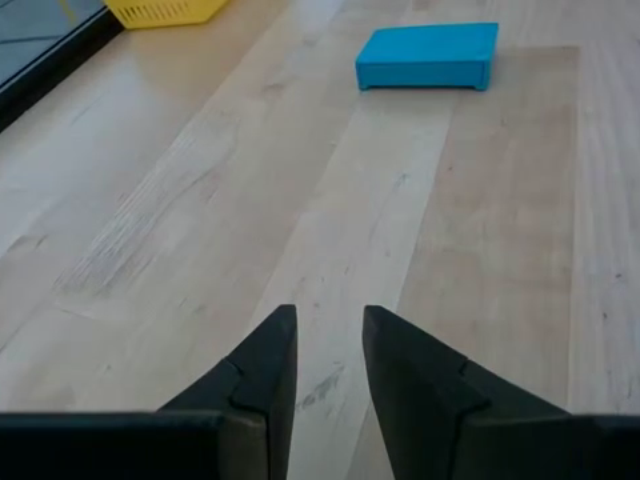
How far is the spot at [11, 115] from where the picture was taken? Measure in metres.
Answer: 0.295 m
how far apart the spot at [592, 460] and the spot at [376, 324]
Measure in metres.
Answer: 0.057 m
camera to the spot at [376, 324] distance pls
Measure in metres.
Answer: 0.094 m
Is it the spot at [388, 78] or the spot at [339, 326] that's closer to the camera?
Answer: the spot at [339, 326]
